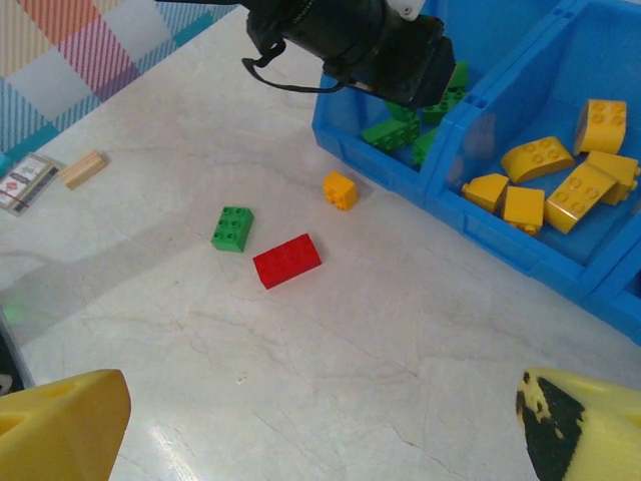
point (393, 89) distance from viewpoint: 12.4 inches
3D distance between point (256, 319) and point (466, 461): 8.6 inches
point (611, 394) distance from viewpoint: 2.9 inches
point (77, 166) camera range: 21.5 inches
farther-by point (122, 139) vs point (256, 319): 7.1 inches
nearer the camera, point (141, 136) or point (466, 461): point (466, 461)
